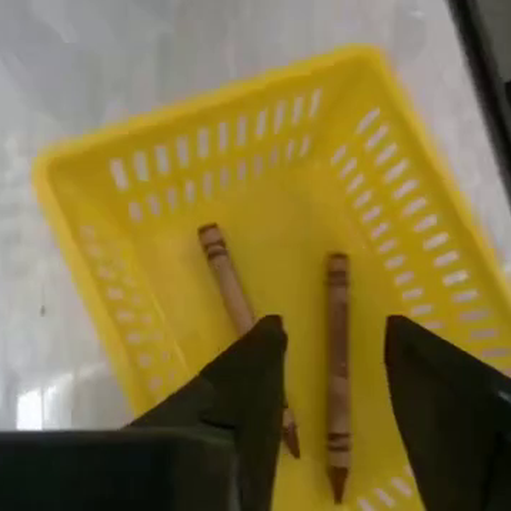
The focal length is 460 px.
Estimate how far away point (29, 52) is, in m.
0.189
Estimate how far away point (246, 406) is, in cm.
6.6
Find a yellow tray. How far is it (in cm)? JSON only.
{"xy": [103, 296], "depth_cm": 12.2}
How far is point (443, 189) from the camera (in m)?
0.150
